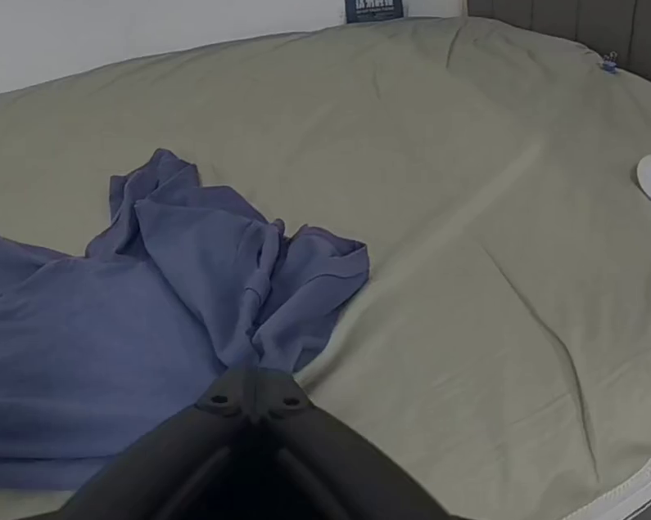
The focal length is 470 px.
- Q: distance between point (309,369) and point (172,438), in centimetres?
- 26.6cm
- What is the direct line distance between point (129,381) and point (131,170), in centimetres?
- 34.3cm
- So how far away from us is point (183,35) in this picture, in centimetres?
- 109.6cm
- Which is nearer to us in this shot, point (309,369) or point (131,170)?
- point (309,369)
